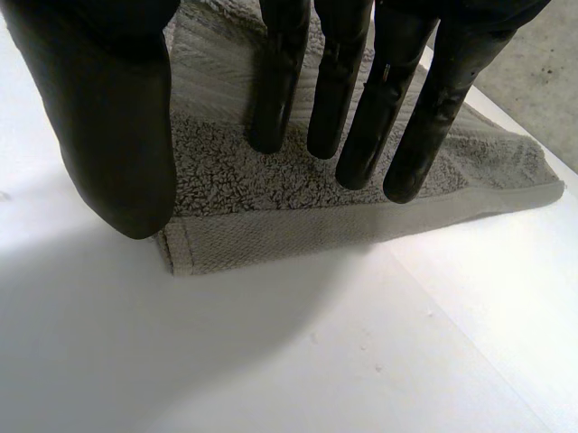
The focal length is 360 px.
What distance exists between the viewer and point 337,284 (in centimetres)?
13.3

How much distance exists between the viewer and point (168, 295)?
0.101 meters

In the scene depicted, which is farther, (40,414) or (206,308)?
(206,308)

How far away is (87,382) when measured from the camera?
8.1 cm

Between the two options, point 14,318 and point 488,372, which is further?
point 488,372

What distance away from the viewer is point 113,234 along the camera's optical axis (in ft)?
0.337

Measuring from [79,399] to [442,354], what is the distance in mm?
123

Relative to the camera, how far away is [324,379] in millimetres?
108

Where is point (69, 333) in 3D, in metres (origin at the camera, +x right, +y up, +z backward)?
(-0.052, -0.029, -0.085)

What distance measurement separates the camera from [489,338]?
0.516 feet

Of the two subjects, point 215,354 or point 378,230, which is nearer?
point 215,354

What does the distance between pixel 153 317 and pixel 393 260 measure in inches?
4.15

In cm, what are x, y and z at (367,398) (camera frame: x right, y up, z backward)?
(2.5, -5.8, -11.1)

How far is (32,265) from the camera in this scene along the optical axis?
89 millimetres

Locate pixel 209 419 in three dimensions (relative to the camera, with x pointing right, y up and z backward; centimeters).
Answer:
(-1.9, -5.1, -8.7)

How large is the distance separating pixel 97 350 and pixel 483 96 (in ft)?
2.157

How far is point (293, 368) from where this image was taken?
4.14 inches

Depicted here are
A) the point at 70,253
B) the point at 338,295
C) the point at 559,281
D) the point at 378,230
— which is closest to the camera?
the point at 70,253

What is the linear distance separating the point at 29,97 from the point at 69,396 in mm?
98

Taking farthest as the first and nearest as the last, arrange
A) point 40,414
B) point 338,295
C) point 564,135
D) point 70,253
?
point 564,135 → point 338,295 → point 70,253 → point 40,414

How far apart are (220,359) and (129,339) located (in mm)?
24

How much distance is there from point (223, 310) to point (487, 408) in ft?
0.351

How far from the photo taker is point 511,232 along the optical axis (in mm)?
245
